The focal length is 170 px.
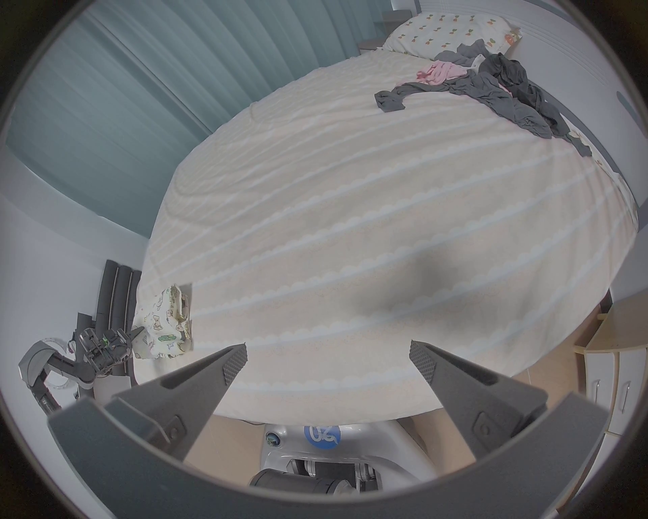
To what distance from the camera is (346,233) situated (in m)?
0.28

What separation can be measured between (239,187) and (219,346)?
1.361ft

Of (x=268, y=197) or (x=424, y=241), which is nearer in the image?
(x=424, y=241)

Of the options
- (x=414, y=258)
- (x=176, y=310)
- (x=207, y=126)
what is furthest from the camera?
(x=207, y=126)

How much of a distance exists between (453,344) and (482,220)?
0.605 ft

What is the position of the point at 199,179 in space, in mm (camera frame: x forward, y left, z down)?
(641, 559, -360)

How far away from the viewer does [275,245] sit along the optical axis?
326mm

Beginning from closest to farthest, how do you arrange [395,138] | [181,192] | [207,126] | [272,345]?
1. [272,345]
2. [395,138]
3. [181,192]
4. [207,126]

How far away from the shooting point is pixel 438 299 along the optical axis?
198 mm

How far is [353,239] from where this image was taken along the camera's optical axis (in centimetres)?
27.1

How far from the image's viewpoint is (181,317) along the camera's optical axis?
349 mm

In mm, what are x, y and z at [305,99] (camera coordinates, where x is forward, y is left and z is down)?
(541, 73, -636)

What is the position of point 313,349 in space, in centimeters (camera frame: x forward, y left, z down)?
(23.6, 1.5, 12.9)

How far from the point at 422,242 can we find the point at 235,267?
35.3 centimetres

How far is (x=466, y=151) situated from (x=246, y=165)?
586 millimetres

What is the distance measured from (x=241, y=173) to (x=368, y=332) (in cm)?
55.0

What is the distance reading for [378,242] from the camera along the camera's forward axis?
25.4 cm

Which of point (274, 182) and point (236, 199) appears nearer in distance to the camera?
point (274, 182)

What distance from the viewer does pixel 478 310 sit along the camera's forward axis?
0.569 ft

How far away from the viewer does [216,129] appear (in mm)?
1048

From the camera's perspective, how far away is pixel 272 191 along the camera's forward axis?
38.8cm

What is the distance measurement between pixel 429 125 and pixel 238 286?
53.7 centimetres

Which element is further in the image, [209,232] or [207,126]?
[207,126]
